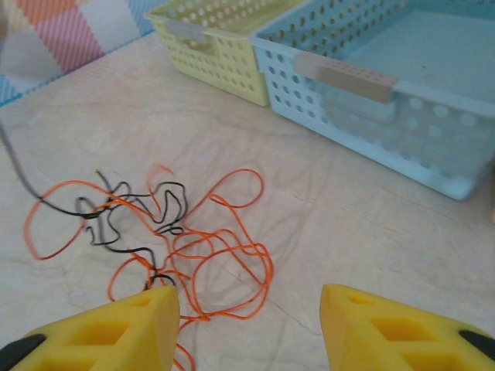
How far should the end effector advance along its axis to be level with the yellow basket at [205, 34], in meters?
The approach depth from the fingertips to the yellow basket at [205, 34] is about 0.270 meters.
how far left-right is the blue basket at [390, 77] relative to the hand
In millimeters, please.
Lining my fingers up with the blue basket at [390, 77] takes a sideways move of 87 millimeters to the right.
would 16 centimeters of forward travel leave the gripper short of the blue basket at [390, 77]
no
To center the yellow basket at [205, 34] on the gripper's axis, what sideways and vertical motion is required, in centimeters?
In the tool frame, pointing the fingers straight at the yellow basket at [205, 34] calls for a shift of 4.1 centimeters to the left and 7.6 centimeters up.
